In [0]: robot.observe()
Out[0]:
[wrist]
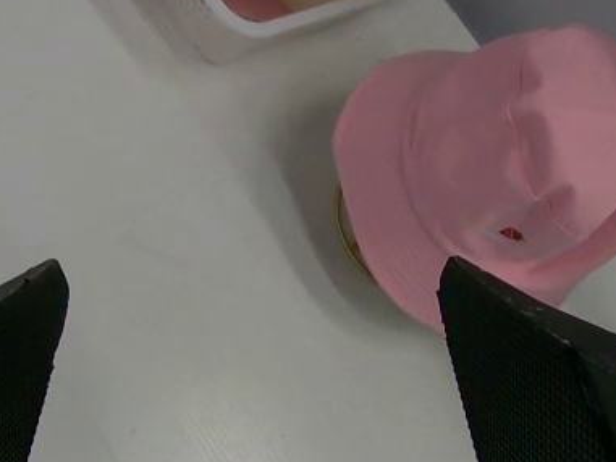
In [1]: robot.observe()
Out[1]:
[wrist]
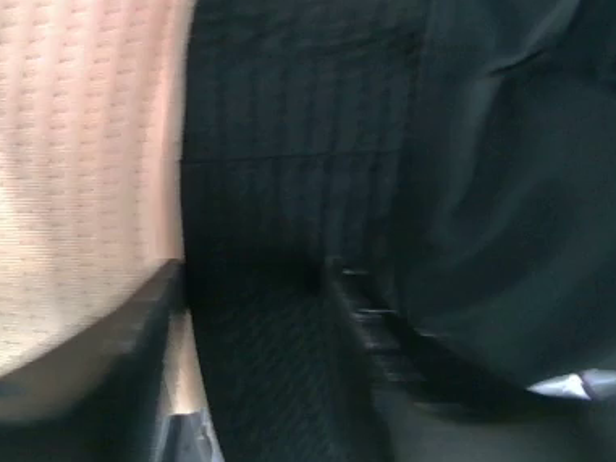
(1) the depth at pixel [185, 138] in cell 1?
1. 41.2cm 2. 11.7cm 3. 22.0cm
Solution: 2. 11.7cm
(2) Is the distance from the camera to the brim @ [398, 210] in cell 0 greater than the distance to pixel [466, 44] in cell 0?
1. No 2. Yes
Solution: 1. No
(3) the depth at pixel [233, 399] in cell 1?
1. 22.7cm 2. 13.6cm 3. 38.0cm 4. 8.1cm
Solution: 2. 13.6cm
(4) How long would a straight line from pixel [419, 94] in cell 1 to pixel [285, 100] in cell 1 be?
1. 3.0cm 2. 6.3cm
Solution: 1. 3.0cm
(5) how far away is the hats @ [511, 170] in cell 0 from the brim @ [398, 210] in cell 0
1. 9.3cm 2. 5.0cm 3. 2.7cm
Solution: 1. 9.3cm
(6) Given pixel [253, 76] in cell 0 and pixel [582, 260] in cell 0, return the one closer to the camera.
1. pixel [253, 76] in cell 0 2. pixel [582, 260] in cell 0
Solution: 2. pixel [582, 260] in cell 0
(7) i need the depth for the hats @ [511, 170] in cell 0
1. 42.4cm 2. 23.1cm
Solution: 1. 42.4cm
